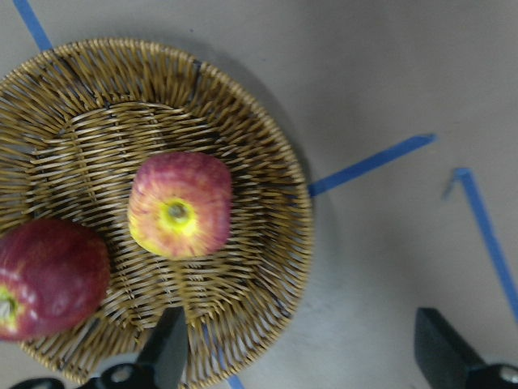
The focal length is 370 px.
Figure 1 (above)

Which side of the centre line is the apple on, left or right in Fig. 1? left
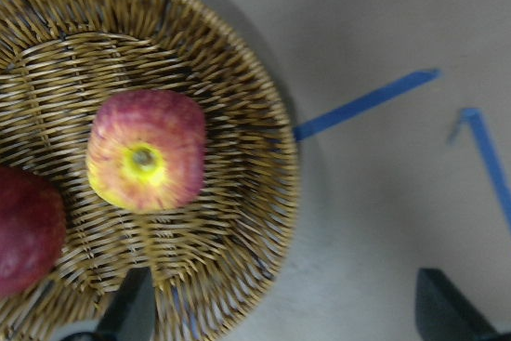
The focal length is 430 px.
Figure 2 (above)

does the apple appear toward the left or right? left
